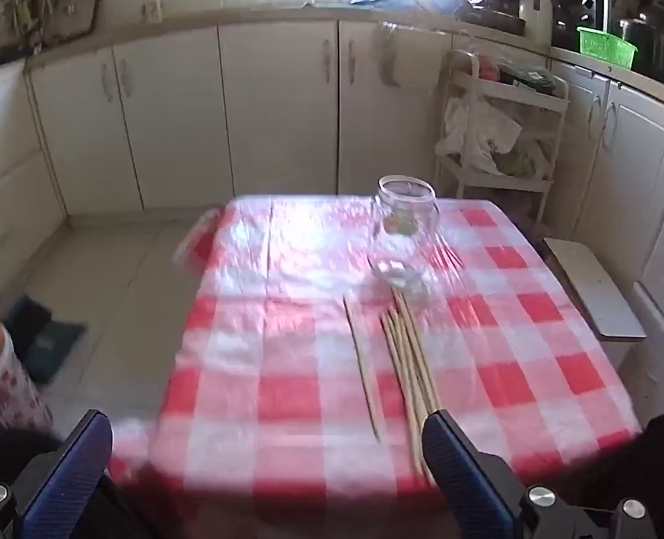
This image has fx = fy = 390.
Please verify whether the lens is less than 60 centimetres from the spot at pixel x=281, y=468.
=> yep
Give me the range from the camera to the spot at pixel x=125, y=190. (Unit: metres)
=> 1.260 metres
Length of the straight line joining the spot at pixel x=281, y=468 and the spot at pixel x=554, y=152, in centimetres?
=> 115.3 centimetres
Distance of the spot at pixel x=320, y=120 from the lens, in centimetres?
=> 117.6 centimetres
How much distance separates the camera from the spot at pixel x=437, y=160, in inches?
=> 48.5 inches
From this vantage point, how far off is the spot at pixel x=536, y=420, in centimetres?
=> 30.1 centimetres
